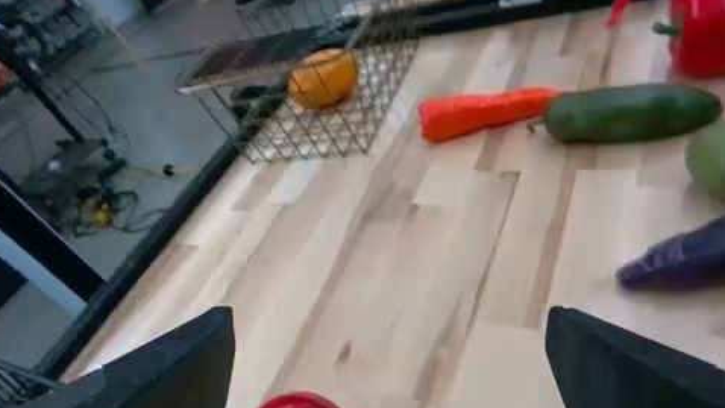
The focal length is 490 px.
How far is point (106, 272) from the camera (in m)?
2.229
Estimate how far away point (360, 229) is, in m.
0.443
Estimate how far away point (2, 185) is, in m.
1.492
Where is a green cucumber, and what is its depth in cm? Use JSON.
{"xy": [645, 112], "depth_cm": 37.7}
